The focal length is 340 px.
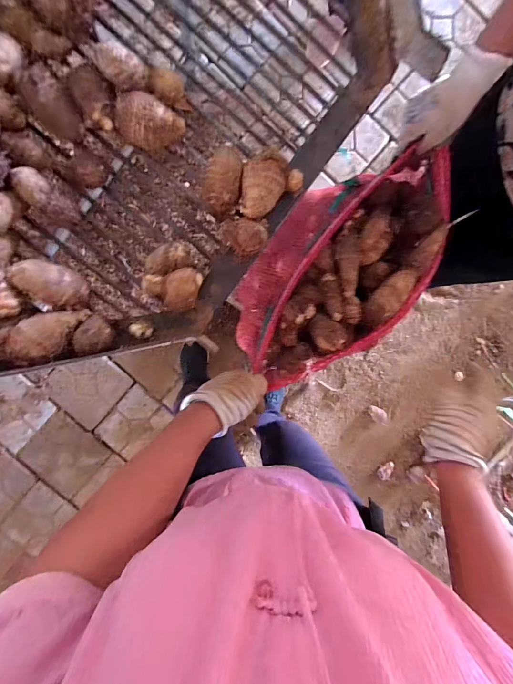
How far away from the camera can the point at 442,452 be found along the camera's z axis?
41.1cm

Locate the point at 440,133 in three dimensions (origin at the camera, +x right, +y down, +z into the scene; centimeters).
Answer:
(24.1, -27.2, 43.9)

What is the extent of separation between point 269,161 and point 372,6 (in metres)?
0.205

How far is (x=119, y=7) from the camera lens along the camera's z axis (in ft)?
1.173

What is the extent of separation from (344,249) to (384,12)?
0.842 ft

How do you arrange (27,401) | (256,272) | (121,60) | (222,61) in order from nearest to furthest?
1. (121,60)
2. (222,61)
3. (256,272)
4. (27,401)

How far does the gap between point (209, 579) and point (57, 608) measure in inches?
4.35

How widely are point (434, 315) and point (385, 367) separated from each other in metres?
0.280

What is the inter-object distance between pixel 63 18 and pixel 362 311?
49.2 centimetres

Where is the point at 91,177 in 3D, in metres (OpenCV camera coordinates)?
(-0.176, -0.175, 0.358)

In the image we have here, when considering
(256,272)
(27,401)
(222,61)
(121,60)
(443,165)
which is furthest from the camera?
(27,401)

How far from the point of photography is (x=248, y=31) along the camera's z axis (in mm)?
381

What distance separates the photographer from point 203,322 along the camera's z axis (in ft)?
1.370

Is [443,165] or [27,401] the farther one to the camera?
[27,401]

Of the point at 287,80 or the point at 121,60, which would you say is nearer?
the point at 121,60

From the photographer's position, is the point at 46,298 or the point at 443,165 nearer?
the point at 46,298

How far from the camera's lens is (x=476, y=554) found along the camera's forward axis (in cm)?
36.0

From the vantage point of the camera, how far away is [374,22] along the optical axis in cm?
36.6

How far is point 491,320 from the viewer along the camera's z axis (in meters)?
1.335

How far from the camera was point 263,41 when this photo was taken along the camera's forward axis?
15.04 inches

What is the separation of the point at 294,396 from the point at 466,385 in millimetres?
739

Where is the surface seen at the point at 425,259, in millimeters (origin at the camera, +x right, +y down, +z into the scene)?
(246, -121, 489)

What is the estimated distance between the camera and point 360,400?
130.6 cm
